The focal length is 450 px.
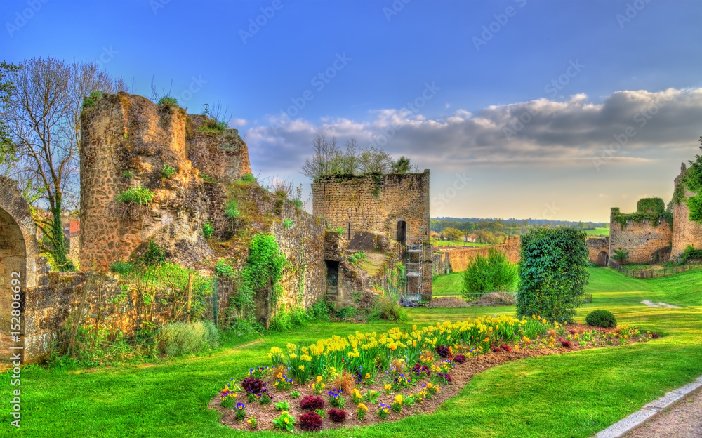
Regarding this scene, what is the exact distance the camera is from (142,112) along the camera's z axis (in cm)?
1173

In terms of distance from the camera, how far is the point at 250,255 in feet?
41.0

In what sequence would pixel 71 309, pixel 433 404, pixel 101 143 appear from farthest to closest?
pixel 101 143 → pixel 71 309 → pixel 433 404

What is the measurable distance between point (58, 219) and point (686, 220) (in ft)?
160

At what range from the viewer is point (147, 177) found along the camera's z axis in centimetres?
1109

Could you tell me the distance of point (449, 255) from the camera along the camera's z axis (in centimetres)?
4659

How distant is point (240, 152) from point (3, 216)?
9.65 meters

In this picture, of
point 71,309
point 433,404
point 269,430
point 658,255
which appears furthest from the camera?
point 658,255

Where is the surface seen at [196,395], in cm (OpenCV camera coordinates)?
(-233, 267, 677)

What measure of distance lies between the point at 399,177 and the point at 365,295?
12.0 metres

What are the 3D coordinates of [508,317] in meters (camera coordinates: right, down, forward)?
(4.09, 2.56, 11.62)

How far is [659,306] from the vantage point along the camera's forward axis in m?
21.7

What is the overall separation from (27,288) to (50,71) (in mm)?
17045

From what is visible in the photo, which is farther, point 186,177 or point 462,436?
point 186,177

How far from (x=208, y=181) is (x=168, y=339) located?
6159 millimetres

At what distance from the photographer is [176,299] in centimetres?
973

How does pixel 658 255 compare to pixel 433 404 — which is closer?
pixel 433 404

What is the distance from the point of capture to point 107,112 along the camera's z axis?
11.5m

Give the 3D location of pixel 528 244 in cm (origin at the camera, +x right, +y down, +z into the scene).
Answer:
(540, 78, 1364)

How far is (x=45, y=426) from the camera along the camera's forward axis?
5598mm

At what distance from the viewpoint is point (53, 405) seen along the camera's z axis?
6184mm

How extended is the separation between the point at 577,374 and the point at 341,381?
4527 millimetres

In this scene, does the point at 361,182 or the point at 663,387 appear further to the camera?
the point at 361,182
